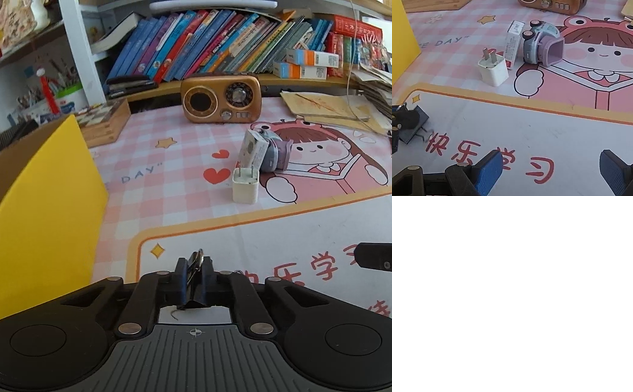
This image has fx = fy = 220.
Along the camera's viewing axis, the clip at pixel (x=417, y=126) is 0.238 metres out.
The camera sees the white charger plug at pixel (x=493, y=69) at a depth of 0.258 metres.
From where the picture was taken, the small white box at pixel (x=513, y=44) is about 0.259 metres away.
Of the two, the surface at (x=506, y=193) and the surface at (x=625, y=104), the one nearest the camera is the surface at (x=506, y=193).
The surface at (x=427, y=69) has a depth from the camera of 0.327 metres.
